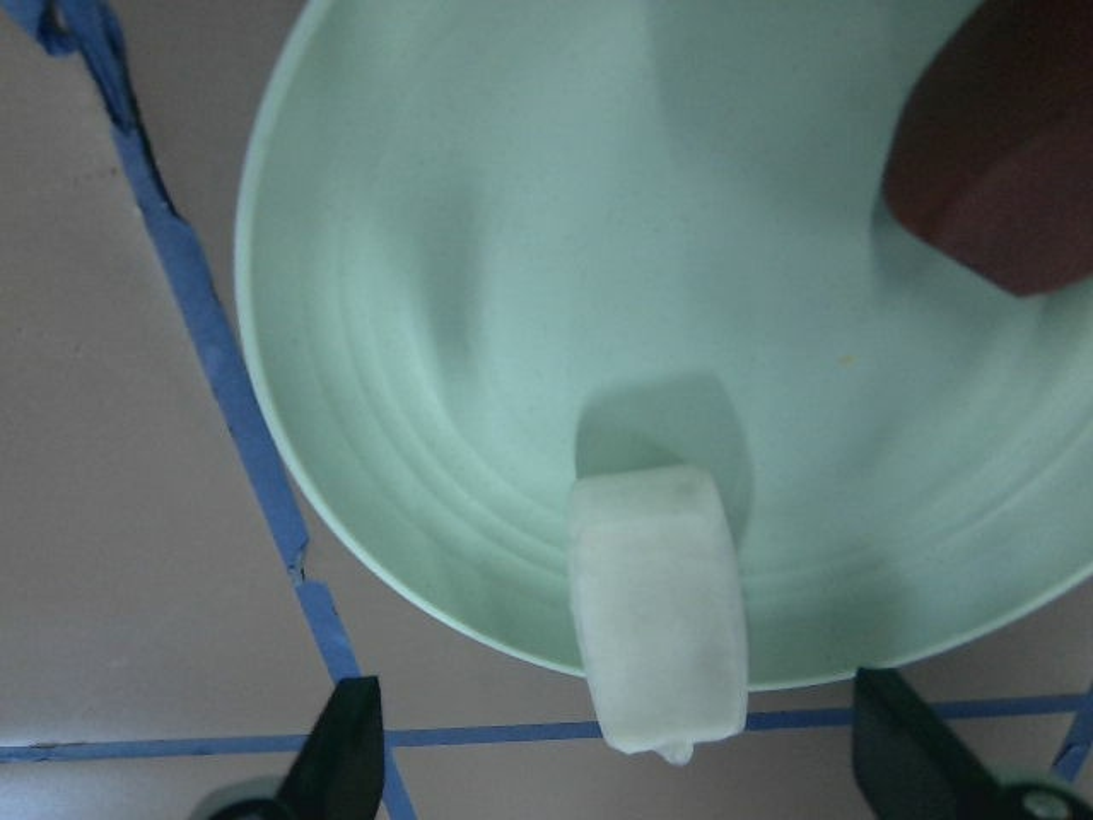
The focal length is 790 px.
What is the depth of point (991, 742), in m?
0.254
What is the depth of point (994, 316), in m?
0.162
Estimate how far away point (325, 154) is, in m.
0.131
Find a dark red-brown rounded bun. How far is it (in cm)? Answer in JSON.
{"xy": [998, 152], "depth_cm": 11.4}
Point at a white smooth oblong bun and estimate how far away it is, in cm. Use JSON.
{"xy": [656, 607], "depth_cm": 16.8}
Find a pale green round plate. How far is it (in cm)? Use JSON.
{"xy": [479, 255], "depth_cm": 15.3}
